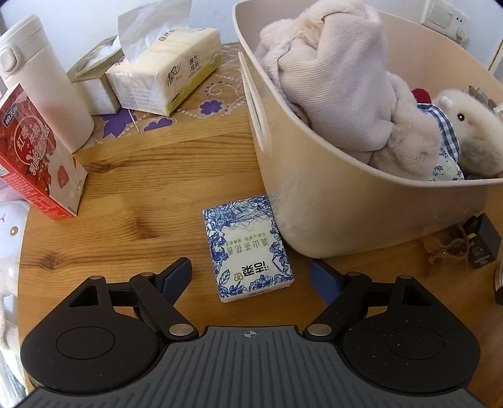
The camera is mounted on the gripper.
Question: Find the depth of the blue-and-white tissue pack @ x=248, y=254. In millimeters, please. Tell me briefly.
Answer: The blue-and-white tissue pack @ x=248, y=254 sits about 143 mm away.

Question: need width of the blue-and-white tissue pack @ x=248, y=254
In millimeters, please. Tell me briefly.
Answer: Something like 45 mm.

